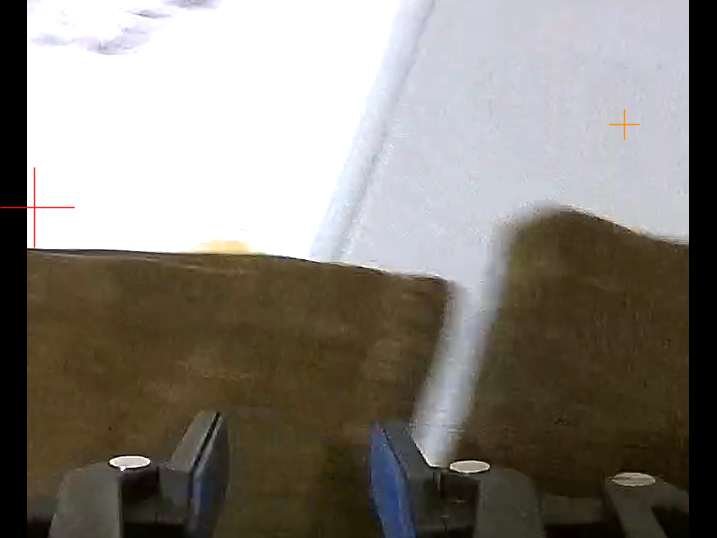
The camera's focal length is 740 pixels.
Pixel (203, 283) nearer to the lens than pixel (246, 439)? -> No
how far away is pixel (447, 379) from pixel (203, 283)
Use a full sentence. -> The straight-line distance between pixel (203, 283) and pixel (447, 379) is 4.3 inches.
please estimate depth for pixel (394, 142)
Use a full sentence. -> The camera sees pixel (394, 142) at a depth of 12.7 inches.
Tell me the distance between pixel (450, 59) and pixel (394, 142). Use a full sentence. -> The vector from pixel (450, 59) to pixel (394, 142) has a length of 2.2 inches.
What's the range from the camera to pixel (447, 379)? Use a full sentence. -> The distance between the camera and pixel (447, 379) comes out to 9.8 inches.
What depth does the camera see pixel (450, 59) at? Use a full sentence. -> The photo places pixel (450, 59) at a depth of 13.5 inches.
